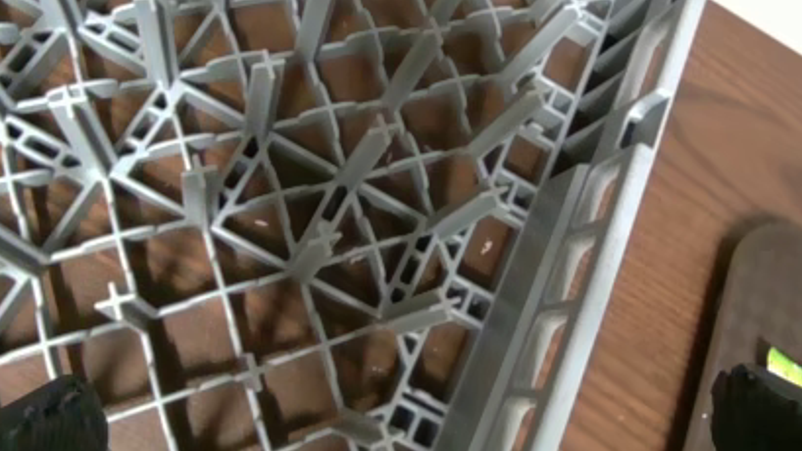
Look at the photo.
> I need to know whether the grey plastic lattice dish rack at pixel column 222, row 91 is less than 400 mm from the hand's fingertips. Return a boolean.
True
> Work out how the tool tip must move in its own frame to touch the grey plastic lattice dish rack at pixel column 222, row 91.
92 mm left; 32 mm down; 248 mm forward
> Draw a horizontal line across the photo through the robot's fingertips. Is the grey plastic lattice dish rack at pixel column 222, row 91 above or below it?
Above
